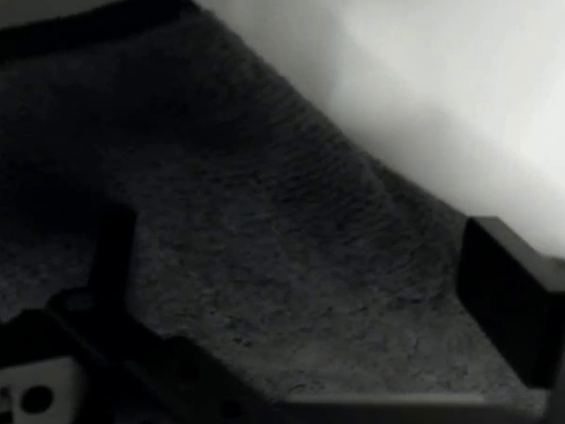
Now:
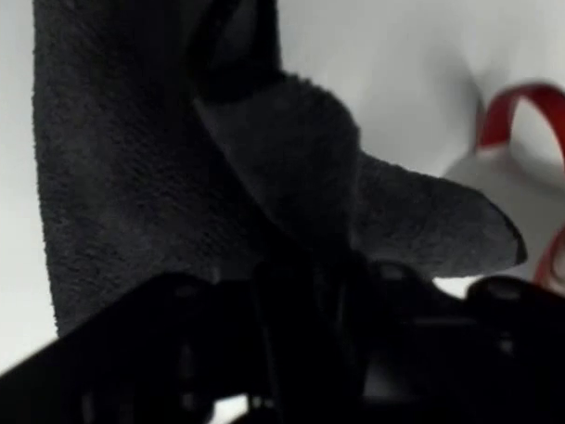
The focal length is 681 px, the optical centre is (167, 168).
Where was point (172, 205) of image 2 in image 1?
moved
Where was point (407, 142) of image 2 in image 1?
out of view
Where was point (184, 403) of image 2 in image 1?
on the gripper
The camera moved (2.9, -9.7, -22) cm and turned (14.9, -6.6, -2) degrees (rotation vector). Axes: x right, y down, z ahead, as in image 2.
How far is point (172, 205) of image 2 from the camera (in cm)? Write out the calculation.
Same point in image 1: it moved, so can't triangulate
Depth ≈ 17.0 cm
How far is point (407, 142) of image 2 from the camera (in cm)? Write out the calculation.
Same point in image 1: out of view, so can't triangulate
Depth ≈ 37.9 cm
